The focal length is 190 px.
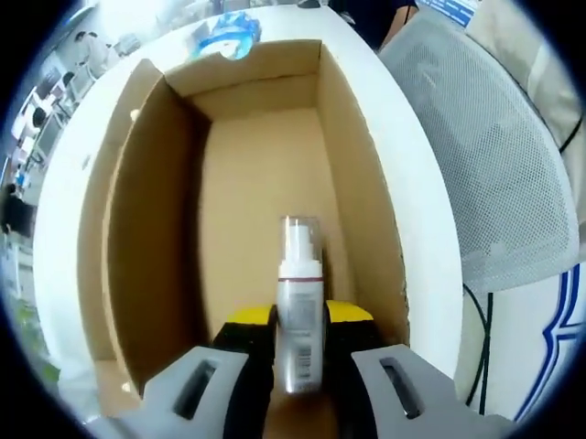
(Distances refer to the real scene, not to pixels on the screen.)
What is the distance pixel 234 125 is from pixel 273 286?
0.17 metres

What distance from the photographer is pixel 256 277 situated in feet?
0.50

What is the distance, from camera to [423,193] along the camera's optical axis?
178 mm

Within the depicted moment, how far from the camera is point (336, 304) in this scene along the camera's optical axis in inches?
4.07

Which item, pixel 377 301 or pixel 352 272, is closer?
pixel 377 301

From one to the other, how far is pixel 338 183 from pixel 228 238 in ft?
0.34

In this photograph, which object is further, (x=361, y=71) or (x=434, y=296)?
(x=361, y=71)

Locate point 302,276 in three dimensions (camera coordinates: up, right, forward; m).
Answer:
(-0.035, 0.001, 0.113)

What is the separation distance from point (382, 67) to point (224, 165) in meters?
0.32

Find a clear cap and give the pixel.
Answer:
[300, 240]

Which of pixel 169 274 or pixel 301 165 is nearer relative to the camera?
pixel 169 274

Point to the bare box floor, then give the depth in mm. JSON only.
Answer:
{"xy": [261, 197], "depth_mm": 169}

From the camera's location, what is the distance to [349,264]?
0.494ft

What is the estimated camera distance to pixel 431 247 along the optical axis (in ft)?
0.54

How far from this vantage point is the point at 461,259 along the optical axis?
0.17 metres

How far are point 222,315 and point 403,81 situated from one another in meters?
0.42

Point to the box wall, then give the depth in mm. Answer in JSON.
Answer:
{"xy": [362, 192], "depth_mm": 110}

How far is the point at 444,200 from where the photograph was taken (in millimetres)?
177

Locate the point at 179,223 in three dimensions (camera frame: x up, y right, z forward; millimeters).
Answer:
(-5, -108, 150)

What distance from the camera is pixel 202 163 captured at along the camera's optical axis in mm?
177
